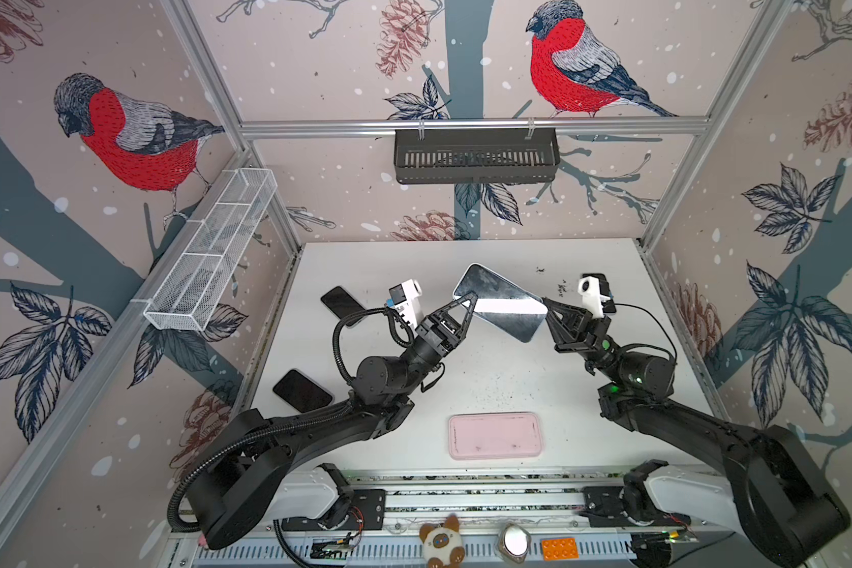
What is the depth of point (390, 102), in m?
0.95
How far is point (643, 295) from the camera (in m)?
1.11
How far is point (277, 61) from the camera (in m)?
0.88
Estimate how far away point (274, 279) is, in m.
1.19
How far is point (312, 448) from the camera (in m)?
0.49
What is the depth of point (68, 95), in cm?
56.5
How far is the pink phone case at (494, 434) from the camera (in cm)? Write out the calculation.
Edges: (448, 436), (540, 432)
Physical size ≈ 20.5 cm
Apparent size = sqrt((540 - 448)^2 + (436 - 432)^2) = 92 px
Focal length ≈ 370 px
Distance = focal length * physical size / apparent size = 370 * 20.5 / 92 = 82.4 cm
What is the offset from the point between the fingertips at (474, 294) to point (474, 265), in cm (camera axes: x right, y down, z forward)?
0.0, -4.8, -0.1
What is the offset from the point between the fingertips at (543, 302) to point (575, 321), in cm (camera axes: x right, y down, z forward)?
5.5, 3.3, 0.1
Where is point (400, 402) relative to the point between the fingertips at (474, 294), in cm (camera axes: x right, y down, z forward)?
-12.2, 17.8, 0.0
